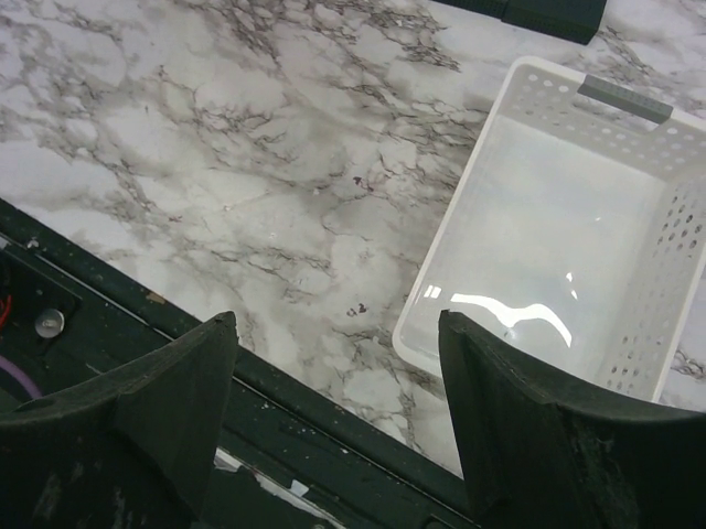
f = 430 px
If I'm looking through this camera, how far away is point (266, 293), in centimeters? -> 44.3 cm
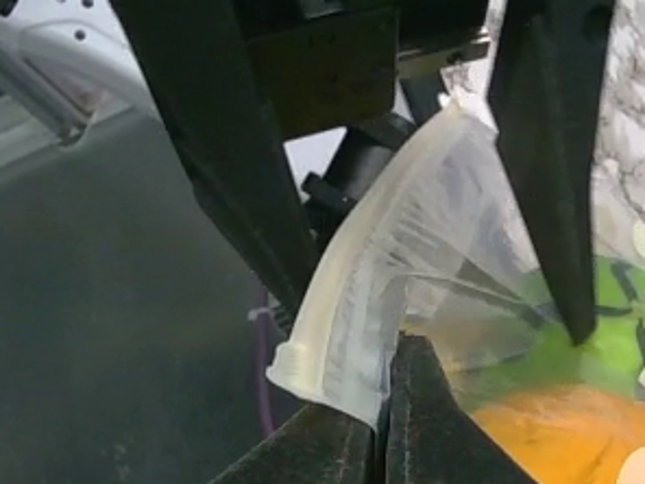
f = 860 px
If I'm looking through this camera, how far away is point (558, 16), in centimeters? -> 17.5 cm
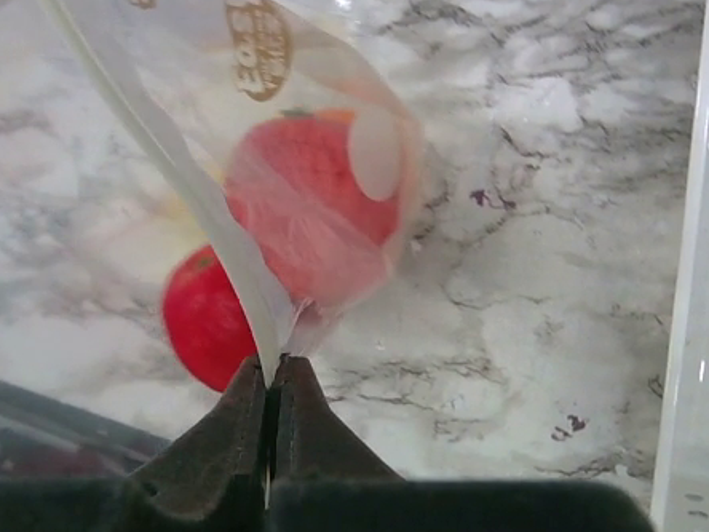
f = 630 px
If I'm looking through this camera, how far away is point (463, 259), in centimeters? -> 36.4 cm
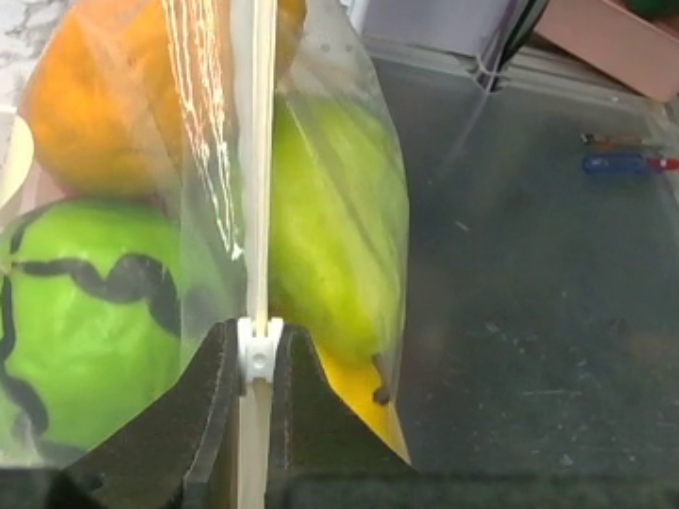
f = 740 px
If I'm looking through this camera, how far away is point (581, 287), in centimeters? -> 72.8 cm
